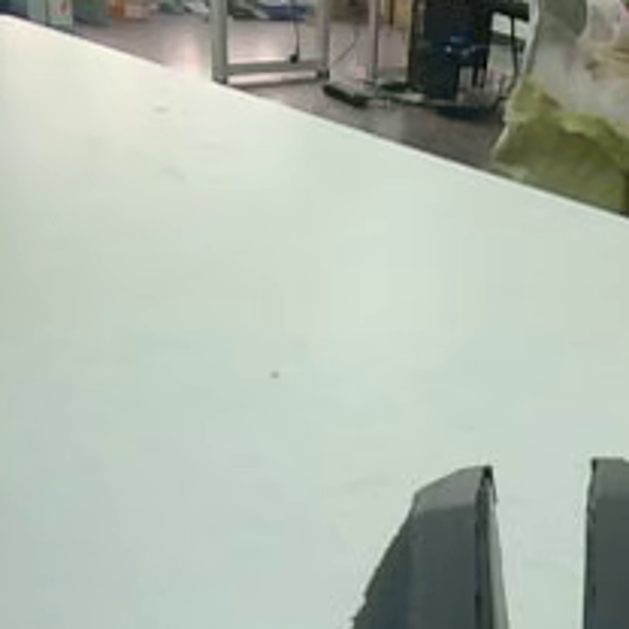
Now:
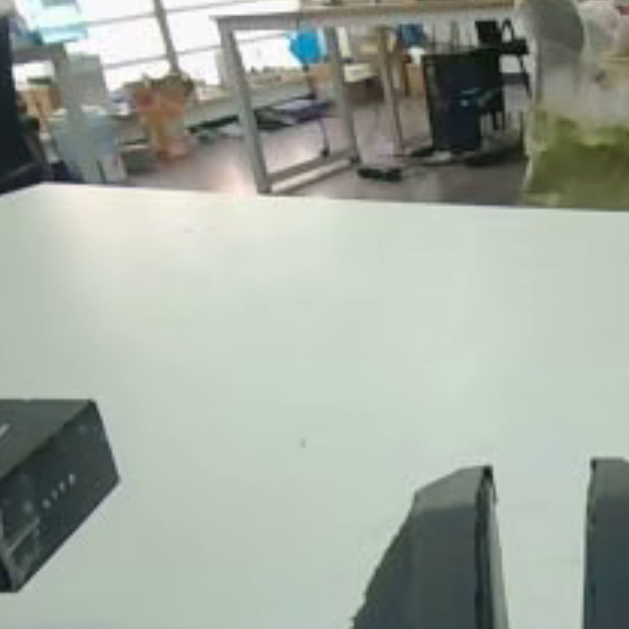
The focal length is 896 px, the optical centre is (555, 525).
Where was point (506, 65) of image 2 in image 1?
[497, 23]
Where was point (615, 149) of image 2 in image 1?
[592, 141]
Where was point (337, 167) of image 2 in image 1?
[302, 77]
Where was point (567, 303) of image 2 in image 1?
[556, 295]
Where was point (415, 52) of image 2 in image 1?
out of view
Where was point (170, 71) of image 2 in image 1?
out of view
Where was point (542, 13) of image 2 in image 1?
out of view
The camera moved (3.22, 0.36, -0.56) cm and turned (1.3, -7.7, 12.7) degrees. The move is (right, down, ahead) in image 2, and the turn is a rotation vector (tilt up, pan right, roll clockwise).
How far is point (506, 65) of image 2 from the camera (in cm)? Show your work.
Same point in image 1: (497, 23)
Lens distortion: small
With the camera's turn undone = (497, 23) rotated by (-1.3, 7.7, -12.7) degrees = (512, 64)
Shift in x = 512 - 506 = 6 px, too small to triangulate
Estimated depth ~ 434.6 cm
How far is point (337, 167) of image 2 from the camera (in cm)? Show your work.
Same point in image 1: (302, 77)
Lens distortion: small
With the camera's turn undone = (302, 77) rotated by (-1.3, 7.7, -12.7) degrees = (344, 167)
Shift in x = 344 - 337 = 7 px, too small to triangulate
Estimated depth ~ 428.0 cm
